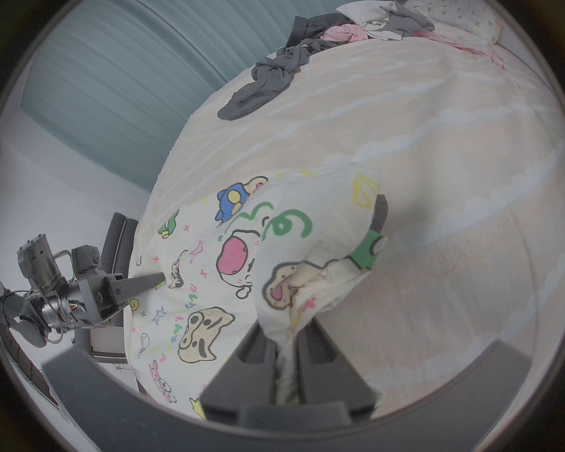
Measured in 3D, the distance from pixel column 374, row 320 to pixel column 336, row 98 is 0.227 m.
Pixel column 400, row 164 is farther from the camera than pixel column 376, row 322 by 0.022 m.
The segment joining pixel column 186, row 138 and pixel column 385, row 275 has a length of 0.735 m.
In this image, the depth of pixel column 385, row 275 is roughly 0.073 m.
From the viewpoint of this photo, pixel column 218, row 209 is 0.137 m away.
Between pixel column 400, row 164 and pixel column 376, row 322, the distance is 0.104 m.
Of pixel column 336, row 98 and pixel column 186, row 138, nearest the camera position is pixel column 336, row 98.
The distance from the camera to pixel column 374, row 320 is 0.067 m.
